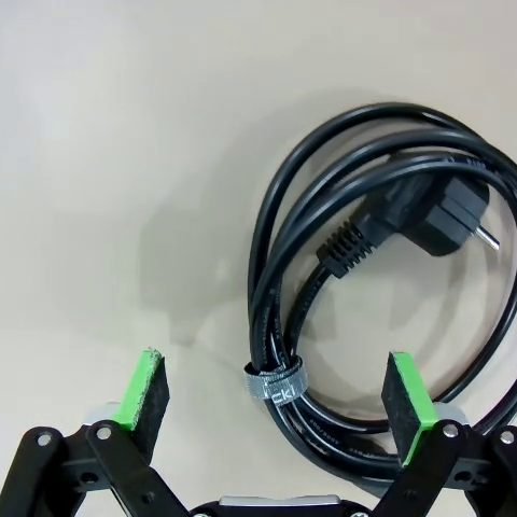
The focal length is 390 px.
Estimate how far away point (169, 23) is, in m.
0.133
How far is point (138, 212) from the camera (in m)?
0.150
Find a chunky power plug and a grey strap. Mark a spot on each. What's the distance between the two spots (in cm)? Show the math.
Chunky power plug: at (431, 215), depth ~ 12.8 cm
Grey strap: at (275, 383), depth ~ 14.5 cm
Gap across the image ~ 8.4 cm
Depth gap = 14.5 - 12.8 = 1.7 cm
Straight-line distance = sqrt(gap across the image**2 + depth gap**2) = sqrt(8.4**2 + 1.7**2) = 8.6 cm
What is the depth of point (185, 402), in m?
0.170
